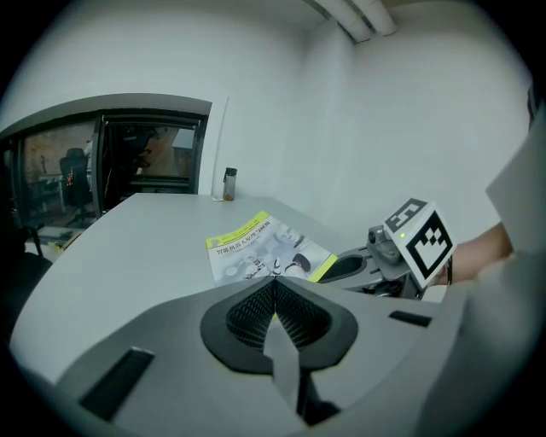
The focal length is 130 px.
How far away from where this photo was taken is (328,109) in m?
0.621

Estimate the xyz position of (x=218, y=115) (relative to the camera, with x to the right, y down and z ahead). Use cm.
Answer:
(-34.6, -63.1, 65.0)

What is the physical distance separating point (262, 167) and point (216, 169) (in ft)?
1.114

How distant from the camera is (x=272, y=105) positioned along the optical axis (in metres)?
0.789

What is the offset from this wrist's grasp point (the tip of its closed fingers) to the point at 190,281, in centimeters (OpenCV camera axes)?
(-16.2, 6.8, 8.9)

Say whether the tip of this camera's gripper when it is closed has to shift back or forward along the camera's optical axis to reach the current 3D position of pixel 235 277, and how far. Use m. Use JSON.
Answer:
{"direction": "forward", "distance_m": 0.109}

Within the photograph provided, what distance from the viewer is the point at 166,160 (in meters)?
1.061

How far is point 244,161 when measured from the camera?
0.862 m

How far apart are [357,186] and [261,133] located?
2.469ft

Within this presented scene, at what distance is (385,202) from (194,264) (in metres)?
0.885

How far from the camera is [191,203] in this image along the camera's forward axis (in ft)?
1.901

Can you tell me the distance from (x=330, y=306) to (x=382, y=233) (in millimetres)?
154

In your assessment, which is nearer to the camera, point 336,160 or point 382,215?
point 382,215

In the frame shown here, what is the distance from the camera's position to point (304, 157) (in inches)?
31.81

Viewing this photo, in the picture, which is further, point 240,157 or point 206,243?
point 240,157

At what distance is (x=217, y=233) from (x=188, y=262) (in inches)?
5.68

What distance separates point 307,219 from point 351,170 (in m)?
0.458

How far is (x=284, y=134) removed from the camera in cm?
92.5

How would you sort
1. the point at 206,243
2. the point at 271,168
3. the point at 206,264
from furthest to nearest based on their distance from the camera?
the point at 271,168
the point at 206,243
the point at 206,264

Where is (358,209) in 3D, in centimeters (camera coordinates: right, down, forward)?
(52.8, -4.1, 71.8)

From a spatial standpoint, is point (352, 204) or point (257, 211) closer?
point (257, 211)

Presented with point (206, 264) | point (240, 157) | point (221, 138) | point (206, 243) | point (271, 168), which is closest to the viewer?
point (206, 264)

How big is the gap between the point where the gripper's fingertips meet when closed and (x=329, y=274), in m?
0.113

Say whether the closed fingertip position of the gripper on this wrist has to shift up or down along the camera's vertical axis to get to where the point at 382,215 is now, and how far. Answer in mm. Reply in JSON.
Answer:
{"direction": "up", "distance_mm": 56}

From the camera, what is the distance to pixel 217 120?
661mm

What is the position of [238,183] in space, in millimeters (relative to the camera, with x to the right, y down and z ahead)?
(-257, -239, 898)

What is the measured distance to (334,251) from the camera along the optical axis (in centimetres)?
40.7
